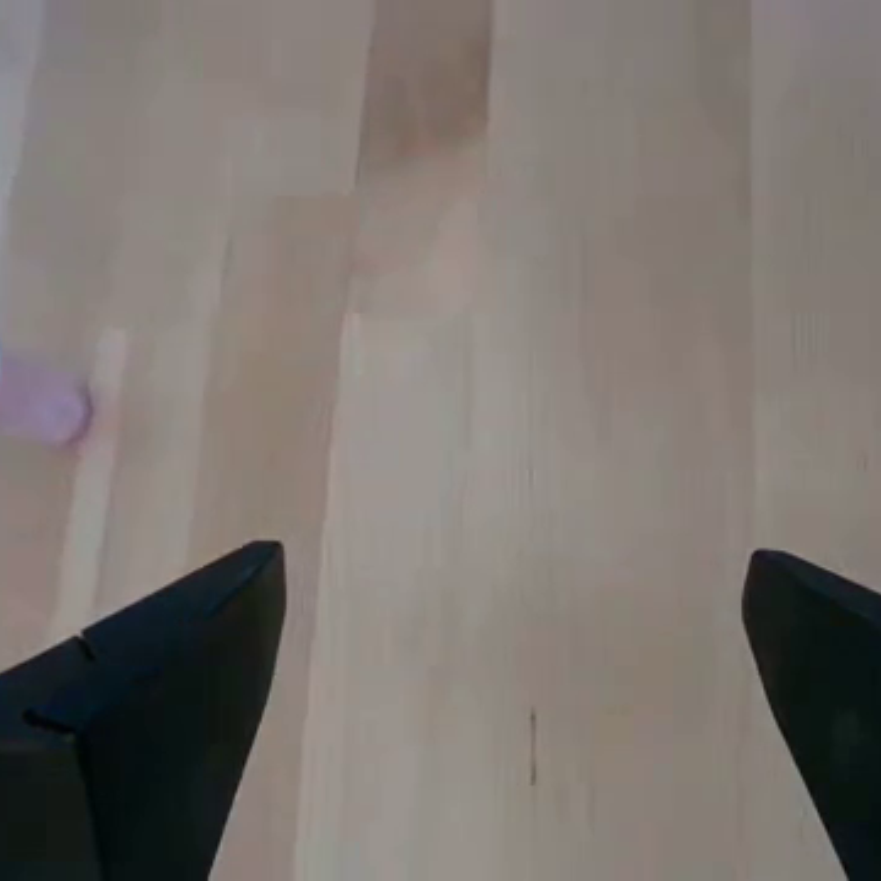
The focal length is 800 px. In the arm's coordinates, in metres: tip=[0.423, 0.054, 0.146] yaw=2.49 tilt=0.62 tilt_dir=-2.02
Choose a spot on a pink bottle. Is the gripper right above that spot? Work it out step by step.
Pink bottle: pixel (6, 395)
Where the gripper would land: (544, 627)
Offset right in the picture ≈ -0.163 m
Offset up in the picture ≈ 0.070 m
Picture right, in the arm's axes = (cos(yaw), sin(yaw)) = (cos(2.49), sin(2.49)) = (-0.795, 0.606)
Picture up, in the arm's axes = (-sin(yaw), cos(yaw)) = (-0.606, -0.795)
Move = offset right · picture right + offset up · picture up = -0.163 · (-0.795, 0.606) + 0.070 · (-0.606, -0.795) = (0.087, -0.154) m
Target = tip + move = (0.423, 0.054) + (0.087, -0.154) = (0.510, -0.100) m
Distance to move = √(0.087² + (-0.154)²) = 0.177 m
Lined up (within 0.02 m)? 0.177 ≥ 0.02, so no
